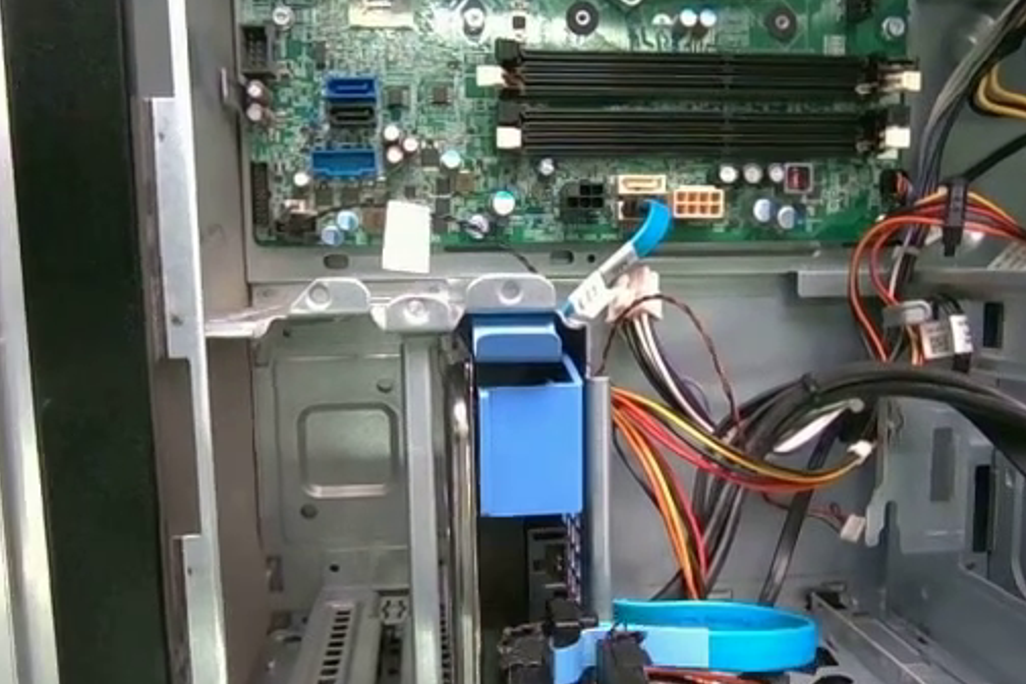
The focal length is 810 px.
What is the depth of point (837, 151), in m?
0.301
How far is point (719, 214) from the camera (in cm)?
29.7
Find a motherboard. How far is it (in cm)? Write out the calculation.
Location: (528, 49)
Opposite edges: (241, 57), (904, 57)
Span in pixels = 904 - 241 = 663 px
Physical span: about 24.2 cm
Distance from the camera = focal length * physical span / span in pixels = 810 * 24.2 / 663 = 29.6 cm
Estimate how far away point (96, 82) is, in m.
0.129
